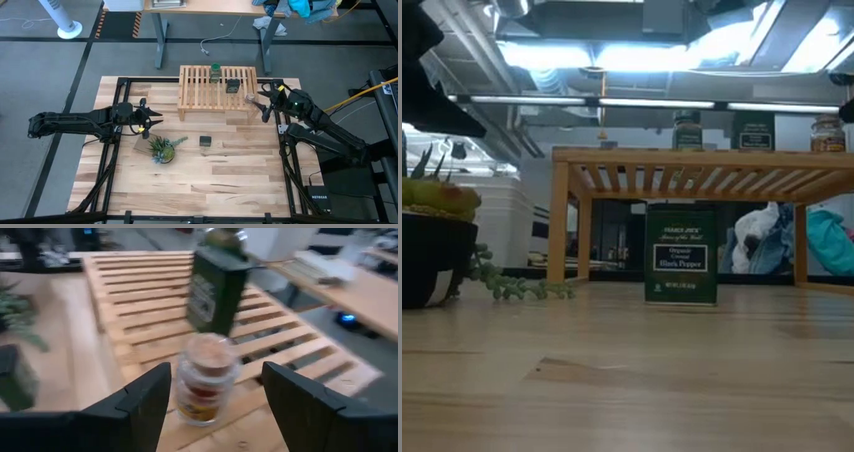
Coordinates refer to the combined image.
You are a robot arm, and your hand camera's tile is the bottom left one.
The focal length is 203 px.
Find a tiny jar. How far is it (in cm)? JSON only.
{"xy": [205, 384], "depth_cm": 11.6}
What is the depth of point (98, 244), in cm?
224.2
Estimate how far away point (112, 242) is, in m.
2.839
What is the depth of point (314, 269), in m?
0.923
